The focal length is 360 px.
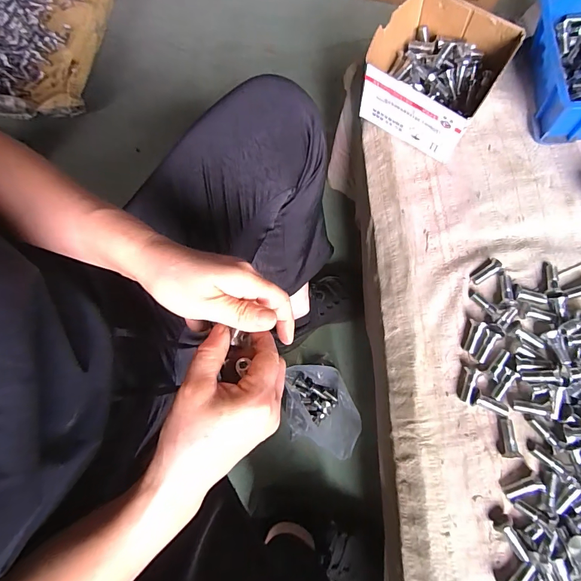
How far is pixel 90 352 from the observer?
322mm

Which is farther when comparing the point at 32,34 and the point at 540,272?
the point at 32,34

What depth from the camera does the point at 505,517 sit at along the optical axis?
338 millimetres

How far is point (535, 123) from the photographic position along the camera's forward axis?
43.0cm

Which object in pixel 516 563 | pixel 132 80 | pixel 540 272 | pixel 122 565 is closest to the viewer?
pixel 122 565

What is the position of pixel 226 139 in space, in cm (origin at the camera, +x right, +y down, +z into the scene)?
(-6.7, -16.4, 38.9)

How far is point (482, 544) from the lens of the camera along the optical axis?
340 millimetres

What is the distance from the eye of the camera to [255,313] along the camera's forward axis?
275 millimetres

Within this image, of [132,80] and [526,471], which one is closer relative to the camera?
[526,471]

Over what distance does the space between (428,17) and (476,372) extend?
1.417ft

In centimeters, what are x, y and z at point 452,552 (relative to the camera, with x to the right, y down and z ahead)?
(15.2, 24.2, 33.9)

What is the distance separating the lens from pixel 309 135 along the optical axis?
398 mm

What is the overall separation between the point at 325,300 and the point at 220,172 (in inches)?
11.71

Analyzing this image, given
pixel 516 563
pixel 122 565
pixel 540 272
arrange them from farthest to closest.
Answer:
pixel 540 272
pixel 516 563
pixel 122 565

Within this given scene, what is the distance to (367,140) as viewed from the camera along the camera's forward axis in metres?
0.459

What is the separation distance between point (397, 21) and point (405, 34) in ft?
0.120

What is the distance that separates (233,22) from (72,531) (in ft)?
3.546

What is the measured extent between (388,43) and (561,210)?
295 millimetres

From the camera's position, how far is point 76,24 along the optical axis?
3.177 ft

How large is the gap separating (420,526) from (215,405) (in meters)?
0.258

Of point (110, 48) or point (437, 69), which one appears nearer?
point (437, 69)

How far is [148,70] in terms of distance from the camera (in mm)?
918

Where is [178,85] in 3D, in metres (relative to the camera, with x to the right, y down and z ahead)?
(-0.269, -0.503, 0.886)
